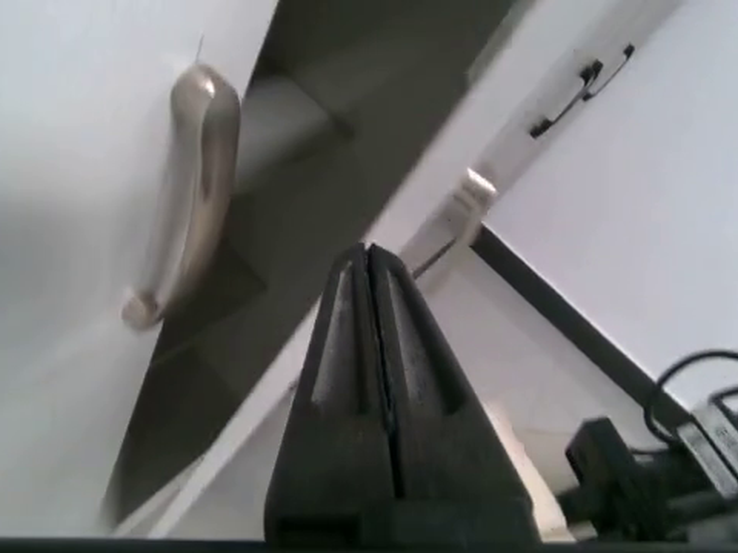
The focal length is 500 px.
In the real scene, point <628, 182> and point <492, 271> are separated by 40.7cm, point to point.
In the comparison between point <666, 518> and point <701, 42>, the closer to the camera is point <666, 518>.
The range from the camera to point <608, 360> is 140.7cm.
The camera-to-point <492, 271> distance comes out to 144.7cm.
